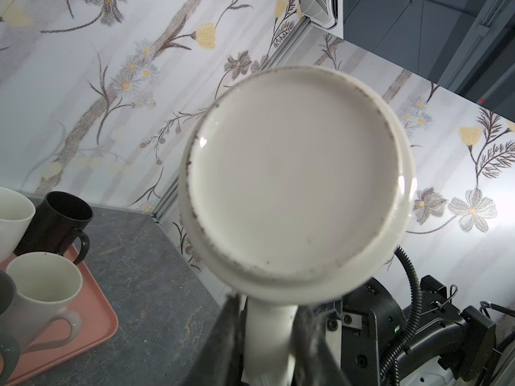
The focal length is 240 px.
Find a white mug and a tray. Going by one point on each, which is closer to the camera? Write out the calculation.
White mug: at (46, 276), depth: about 32.6 cm
Tray: at (91, 304), depth: about 42.7 cm
Compare the depths: 32.6 < 42.7
Closer to the camera: white mug
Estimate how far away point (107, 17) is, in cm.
50.8
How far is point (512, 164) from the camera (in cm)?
65.1
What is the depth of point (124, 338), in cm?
42.5
